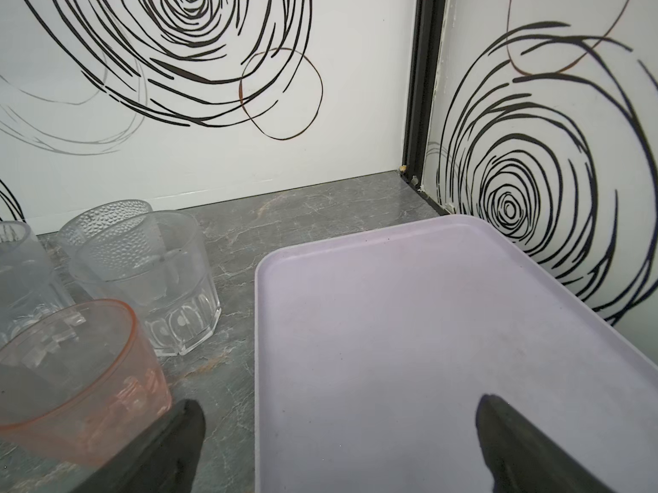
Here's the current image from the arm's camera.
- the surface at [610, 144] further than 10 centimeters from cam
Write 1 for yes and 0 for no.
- 1
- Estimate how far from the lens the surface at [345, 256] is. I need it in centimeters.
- 32.5 centimeters.
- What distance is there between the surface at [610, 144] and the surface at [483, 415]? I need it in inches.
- 10.2 inches.
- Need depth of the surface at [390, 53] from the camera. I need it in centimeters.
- 43.0 centimeters.
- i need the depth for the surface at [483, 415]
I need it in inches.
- 3.5 inches.
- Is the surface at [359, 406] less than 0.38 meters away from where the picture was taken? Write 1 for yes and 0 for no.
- 1
